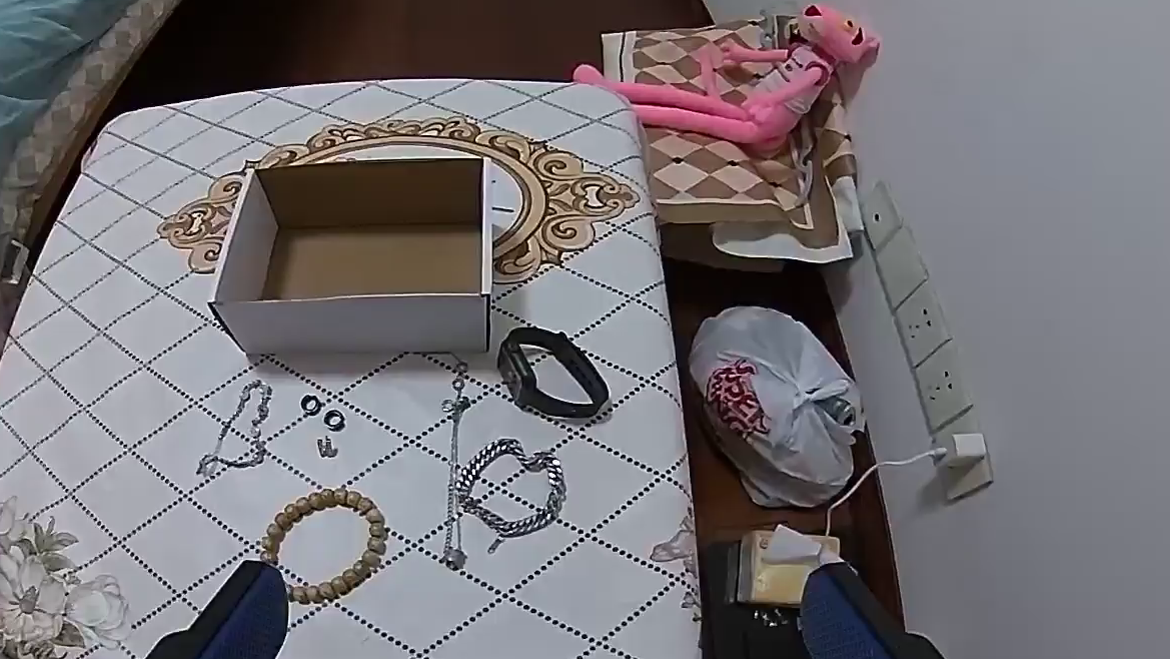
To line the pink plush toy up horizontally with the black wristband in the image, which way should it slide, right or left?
left
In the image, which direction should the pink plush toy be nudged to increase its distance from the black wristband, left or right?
right
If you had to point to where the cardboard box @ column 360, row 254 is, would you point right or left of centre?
left
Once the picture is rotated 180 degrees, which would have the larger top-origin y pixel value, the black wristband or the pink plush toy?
the pink plush toy
